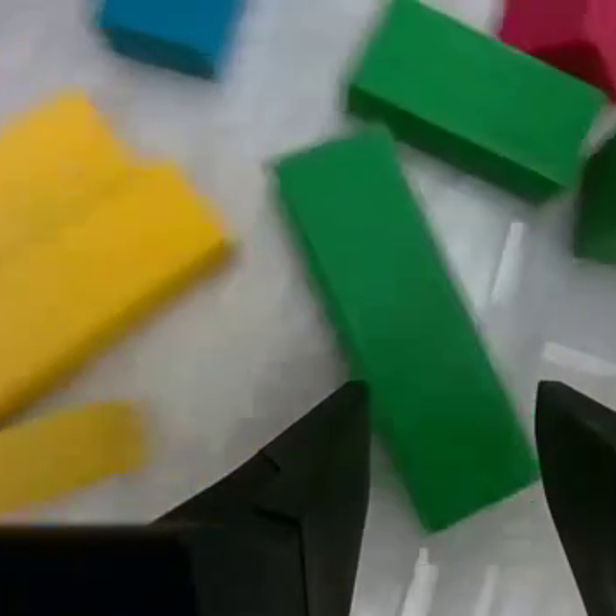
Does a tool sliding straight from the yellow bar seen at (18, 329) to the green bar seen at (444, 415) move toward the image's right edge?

yes

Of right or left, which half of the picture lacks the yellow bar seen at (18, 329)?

right

